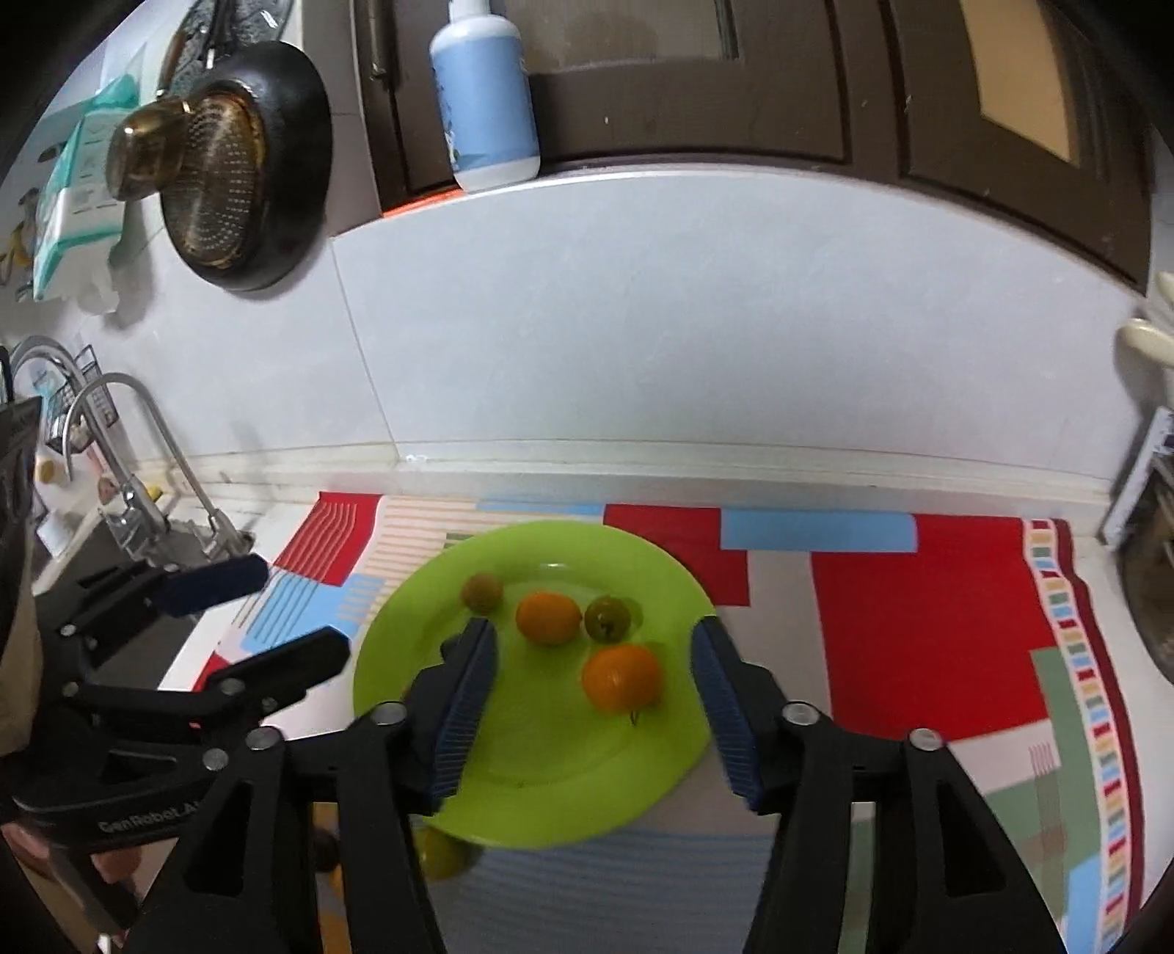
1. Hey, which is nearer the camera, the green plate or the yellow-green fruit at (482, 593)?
The green plate.
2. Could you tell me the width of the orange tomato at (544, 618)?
3.8 centimetres.
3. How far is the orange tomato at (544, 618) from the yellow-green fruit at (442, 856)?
14.2 centimetres.
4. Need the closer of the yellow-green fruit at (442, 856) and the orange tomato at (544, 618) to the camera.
The yellow-green fruit.
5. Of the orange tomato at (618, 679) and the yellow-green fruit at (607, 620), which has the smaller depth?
The orange tomato.
